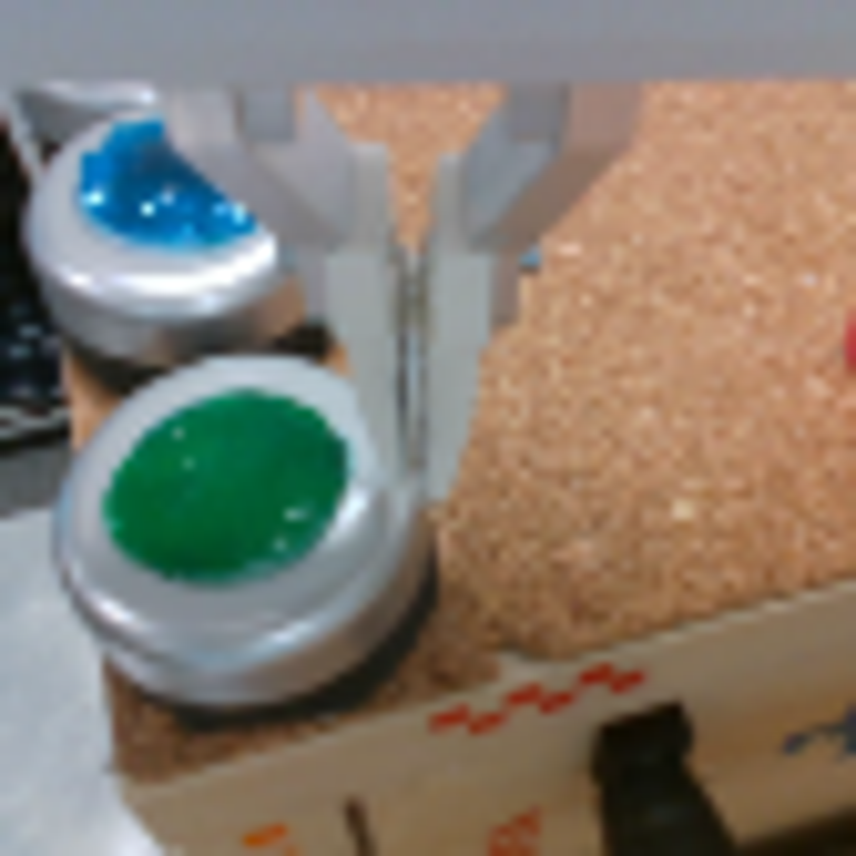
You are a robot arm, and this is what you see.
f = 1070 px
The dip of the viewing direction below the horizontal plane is 54°.
